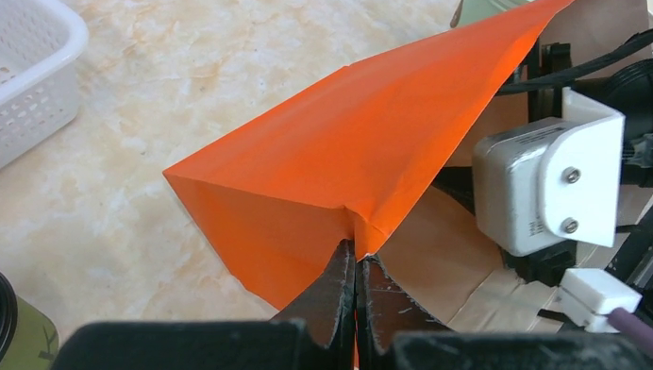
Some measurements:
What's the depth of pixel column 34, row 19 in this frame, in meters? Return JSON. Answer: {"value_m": 0.384}
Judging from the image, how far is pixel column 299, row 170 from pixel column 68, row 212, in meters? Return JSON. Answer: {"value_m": 0.309}
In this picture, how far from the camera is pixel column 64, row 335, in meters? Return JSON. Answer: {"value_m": 0.336}
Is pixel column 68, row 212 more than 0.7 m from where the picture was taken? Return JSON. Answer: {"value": false}
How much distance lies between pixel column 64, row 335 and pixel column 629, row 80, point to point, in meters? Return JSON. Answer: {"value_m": 0.419}
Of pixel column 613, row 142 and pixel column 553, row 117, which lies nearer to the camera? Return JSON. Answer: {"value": "pixel column 613, row 142"}
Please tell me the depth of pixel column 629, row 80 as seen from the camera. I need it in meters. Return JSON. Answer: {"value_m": 0.181}
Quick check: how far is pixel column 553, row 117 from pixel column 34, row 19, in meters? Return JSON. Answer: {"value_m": 0.433}
